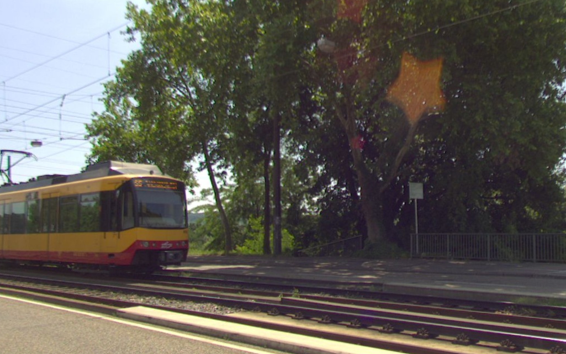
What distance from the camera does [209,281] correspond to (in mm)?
17942

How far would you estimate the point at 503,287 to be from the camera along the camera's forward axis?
13.3 meters

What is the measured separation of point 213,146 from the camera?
111 feet

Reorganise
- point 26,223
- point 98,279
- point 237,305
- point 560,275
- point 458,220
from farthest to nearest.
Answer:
1. point 458,220
2. point 26,223
3. point 98,279
4. point 560,275
5. point 237,305

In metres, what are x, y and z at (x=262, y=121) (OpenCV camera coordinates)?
(-1.36, -3.69, 39.33)

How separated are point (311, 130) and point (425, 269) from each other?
18.8 metres

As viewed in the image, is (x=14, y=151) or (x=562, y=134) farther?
(x=14, y=151)

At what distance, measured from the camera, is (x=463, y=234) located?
23.6 meters

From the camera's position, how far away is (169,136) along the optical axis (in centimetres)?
4106

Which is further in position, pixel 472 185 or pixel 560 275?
pixel 472 185

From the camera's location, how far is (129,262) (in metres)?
17.6

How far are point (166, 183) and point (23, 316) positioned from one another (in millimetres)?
7625

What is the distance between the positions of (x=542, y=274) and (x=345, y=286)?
694cm

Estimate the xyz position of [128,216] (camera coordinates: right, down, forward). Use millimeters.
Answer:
(-4691, 1218, 17783)

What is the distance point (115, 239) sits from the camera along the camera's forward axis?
1815cm

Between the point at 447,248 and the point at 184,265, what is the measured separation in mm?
12487

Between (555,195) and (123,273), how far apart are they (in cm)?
2551

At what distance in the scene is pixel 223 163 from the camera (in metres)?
37.6

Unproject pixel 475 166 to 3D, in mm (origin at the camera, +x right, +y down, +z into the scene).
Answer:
(10101, -564, 27966)

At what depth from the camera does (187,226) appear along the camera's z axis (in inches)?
688

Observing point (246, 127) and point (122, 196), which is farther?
point (246, 127)

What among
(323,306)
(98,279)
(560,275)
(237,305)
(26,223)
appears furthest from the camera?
(26,223)

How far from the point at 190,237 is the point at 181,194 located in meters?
1.37
